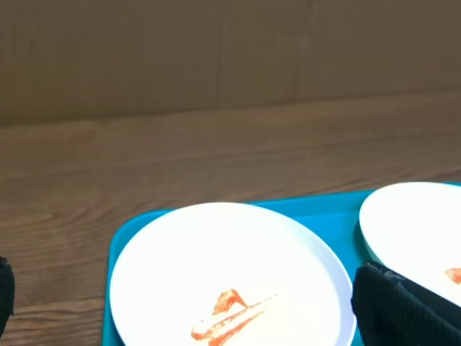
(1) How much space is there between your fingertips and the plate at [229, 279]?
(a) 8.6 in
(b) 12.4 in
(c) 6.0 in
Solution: a
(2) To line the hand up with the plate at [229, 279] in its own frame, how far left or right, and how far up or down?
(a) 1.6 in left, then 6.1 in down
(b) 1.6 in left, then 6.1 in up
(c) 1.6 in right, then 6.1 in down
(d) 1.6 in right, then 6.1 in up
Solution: c
